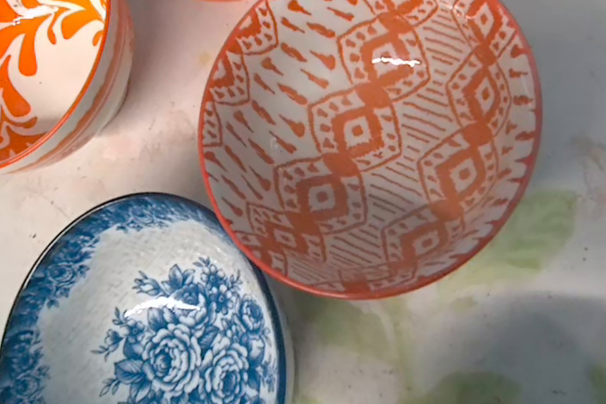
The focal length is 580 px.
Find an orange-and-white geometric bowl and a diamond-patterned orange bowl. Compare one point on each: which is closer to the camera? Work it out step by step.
Orange-and-white geometric bowl: at (17, 52), depth ≈ 29.3 cm
Diamond-patterned orange bowl: at (372, 94), depth ≈ 24.6 cm
Compare the depths: 24.6 < 29.3
Closer: diamond-patterned orange bowl
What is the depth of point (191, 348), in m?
0.249
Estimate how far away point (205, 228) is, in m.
0.217
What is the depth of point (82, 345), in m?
0.243
